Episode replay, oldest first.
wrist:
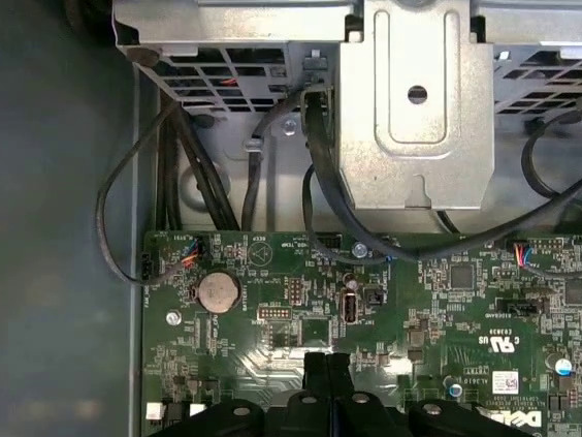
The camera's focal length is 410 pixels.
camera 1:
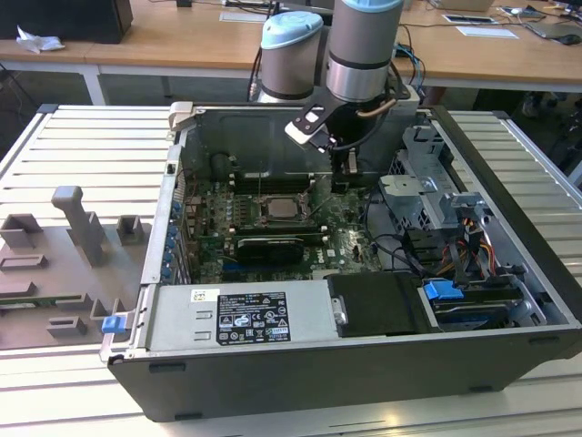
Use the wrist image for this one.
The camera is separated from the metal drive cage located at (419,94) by 12.8 cm.
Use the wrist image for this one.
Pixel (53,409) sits 14.2 cm from the camera.
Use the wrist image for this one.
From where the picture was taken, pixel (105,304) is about 17.8 cm away.
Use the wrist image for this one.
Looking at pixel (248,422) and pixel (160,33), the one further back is pixel (160,33).
